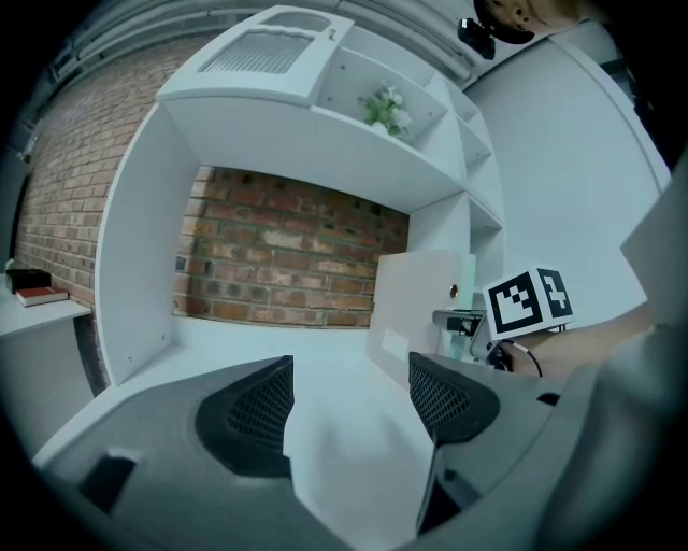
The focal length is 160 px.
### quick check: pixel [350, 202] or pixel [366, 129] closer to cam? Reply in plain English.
Pixel [366, 129] is closer.

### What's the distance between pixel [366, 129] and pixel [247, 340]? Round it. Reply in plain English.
That's roughly 54 cm.

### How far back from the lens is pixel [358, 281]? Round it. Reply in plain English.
57 cm or so.

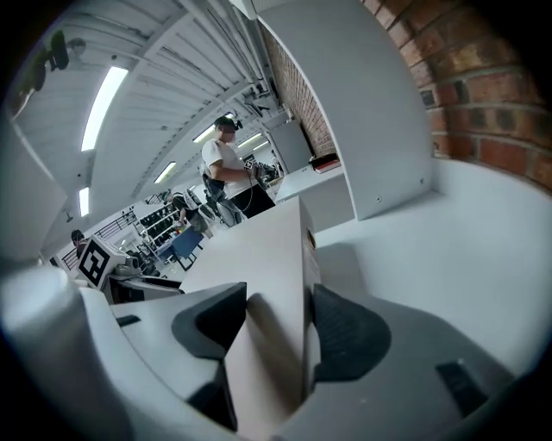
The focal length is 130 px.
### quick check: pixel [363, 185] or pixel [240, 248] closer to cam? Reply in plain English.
Pixel [240, 248] is closer.

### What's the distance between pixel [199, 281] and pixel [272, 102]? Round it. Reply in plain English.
That's roughly 403 cm.

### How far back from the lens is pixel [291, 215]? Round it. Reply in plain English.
15 cm or so.

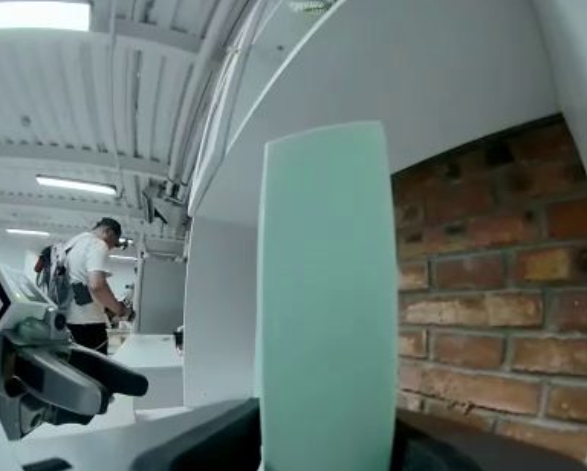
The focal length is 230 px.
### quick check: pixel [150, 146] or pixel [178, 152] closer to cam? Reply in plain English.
Pixel [178, 152] is closer.

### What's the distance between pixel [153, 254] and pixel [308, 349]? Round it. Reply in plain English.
That's roughly 364 cm.

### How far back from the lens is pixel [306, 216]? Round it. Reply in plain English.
7 cm or so.

